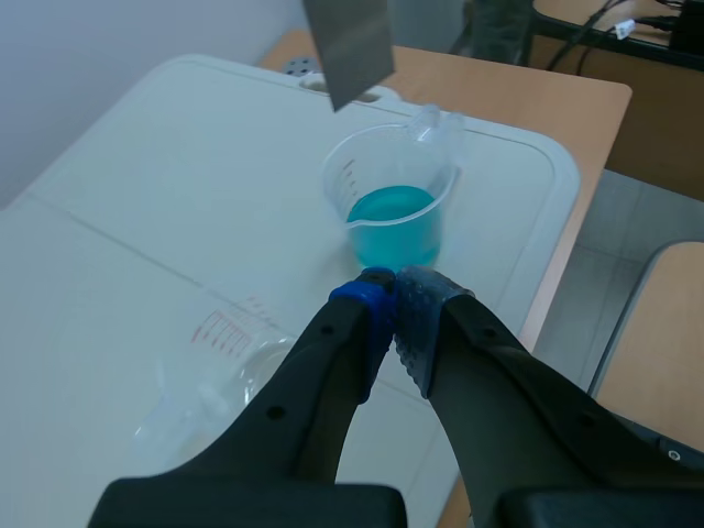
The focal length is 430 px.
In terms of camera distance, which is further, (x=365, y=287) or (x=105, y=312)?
(x=105, y=312)

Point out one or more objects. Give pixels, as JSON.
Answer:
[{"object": "blue beaker", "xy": [398, 198]}]

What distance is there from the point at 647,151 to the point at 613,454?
1.166 metres

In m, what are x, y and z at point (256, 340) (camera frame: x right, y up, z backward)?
(-0.080, -0.055, -0.351)

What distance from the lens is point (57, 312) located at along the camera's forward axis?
0.402 meters

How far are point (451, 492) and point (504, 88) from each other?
1.891ft

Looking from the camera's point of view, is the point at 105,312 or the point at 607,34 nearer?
the point at 105,312

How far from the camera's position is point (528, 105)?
24.38 inches

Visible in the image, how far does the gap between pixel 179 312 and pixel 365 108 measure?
0.940 ft

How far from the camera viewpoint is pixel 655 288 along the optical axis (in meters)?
0.542

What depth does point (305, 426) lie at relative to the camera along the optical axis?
67 mm

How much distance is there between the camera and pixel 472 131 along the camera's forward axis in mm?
423

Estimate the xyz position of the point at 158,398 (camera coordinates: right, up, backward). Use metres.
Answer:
(-0.156, -0.100, -0.341)

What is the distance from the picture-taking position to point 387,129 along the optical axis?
1.092 feet

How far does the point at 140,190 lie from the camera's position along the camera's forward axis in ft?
1.528

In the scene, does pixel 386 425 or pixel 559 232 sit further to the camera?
pixel 559 232

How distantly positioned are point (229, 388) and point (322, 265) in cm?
12.6

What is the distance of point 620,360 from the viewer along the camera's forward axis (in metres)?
0.505
